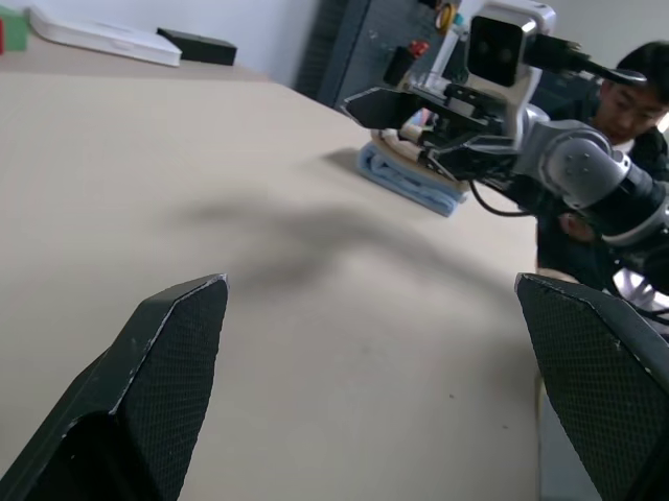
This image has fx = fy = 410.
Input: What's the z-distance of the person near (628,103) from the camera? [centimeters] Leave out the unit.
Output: 89.7
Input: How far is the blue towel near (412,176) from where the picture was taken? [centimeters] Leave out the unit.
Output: 54.5
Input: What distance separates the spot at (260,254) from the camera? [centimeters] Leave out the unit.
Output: 30.0
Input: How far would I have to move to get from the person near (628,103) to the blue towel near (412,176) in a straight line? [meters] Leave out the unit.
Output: 0.690
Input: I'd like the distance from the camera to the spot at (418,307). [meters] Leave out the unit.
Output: 0.323
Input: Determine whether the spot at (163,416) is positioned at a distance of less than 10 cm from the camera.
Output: yes
